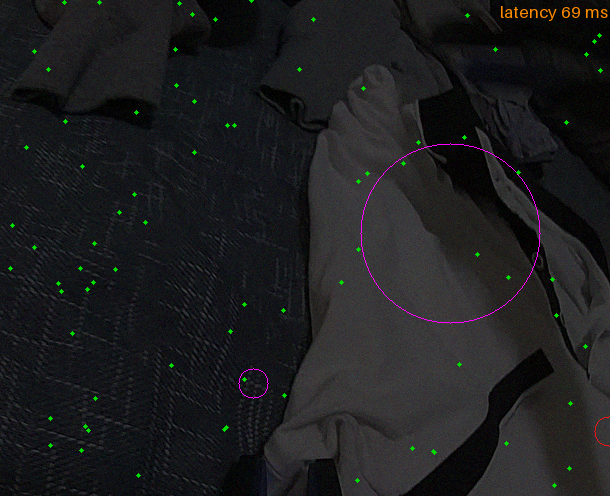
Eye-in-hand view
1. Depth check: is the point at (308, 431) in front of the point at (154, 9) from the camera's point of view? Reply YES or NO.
YES
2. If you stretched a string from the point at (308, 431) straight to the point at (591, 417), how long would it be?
8.6 in
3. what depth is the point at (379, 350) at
5.9 in
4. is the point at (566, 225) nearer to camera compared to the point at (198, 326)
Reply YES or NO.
NO
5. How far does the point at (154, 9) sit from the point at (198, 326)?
5.6 in
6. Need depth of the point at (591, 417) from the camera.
9.7 in
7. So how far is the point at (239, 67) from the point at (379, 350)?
6.8 in
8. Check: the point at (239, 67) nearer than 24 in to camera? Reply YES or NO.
YES
